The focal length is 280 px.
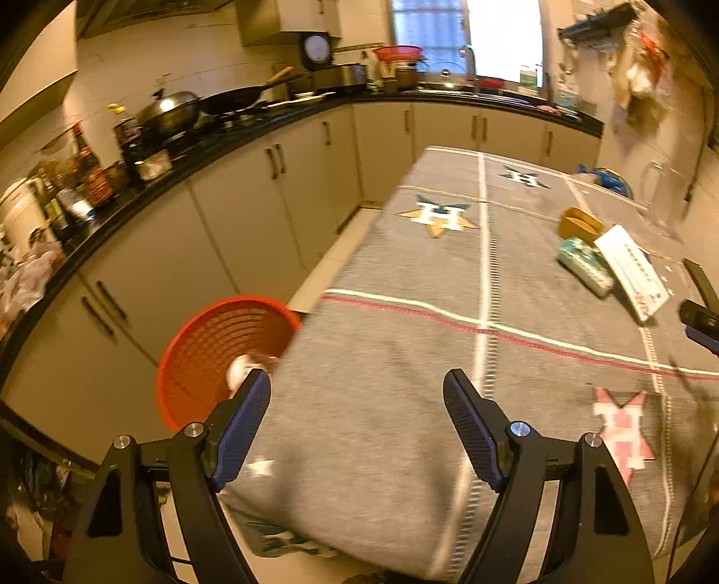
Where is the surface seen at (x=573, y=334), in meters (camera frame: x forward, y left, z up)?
(0.194, -0.197, -0.033)

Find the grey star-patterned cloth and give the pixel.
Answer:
(405, 360)

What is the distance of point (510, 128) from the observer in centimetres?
108.7

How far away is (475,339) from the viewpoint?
204mm

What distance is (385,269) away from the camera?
270mm

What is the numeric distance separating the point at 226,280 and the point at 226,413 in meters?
0.888

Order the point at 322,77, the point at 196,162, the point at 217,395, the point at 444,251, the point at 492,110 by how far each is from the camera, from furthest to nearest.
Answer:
the point at 322,77 → the point at 492,110 → the point at 196,162 → the point at 217,395 → the point at 444,251

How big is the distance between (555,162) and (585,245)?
1.335 metres

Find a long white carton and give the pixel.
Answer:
[632, 270]

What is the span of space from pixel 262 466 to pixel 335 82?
173.8 centimetres

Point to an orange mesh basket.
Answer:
(211, 346)

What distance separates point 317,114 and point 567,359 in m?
1.337

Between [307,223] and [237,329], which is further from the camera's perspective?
[307,223]

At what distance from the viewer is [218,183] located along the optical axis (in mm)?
725

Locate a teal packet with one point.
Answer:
(584, 265)

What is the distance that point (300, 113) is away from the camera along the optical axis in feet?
3.205

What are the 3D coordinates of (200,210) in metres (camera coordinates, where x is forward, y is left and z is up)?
(0.692, 0.463, 0.260)

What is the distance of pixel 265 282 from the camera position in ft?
3.527

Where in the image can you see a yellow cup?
(580,223)

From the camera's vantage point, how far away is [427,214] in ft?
1.122

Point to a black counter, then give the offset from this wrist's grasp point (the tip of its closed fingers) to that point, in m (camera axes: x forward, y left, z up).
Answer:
(216, 139), offset (0.608, 0.481, 0.576)

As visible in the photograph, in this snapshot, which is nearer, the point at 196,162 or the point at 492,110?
the point at 196,162

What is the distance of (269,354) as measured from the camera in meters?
0.398
